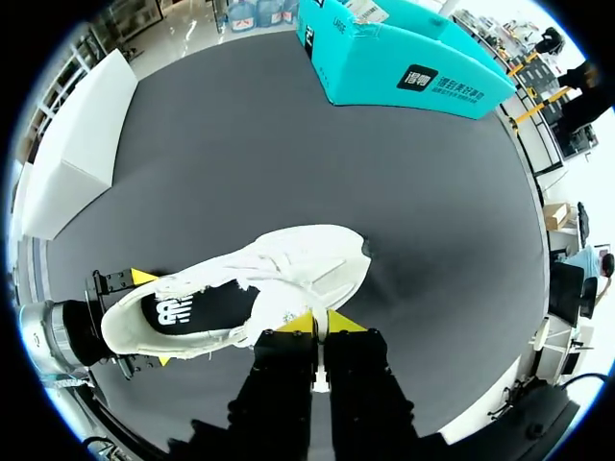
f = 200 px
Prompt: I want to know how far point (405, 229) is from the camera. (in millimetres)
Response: The camera is 256 millimetres from point (405, 229).

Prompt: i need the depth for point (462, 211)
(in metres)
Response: The camera is 0.279 metres from point (462, 211).

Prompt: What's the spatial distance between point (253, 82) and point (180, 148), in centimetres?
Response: 16.1 centimetres

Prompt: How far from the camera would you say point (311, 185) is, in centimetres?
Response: Approximately 24.3 centimetres.

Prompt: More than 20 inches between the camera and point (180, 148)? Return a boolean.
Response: False

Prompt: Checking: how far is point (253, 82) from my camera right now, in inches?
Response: It's roughly 9.8 inches from the lens.

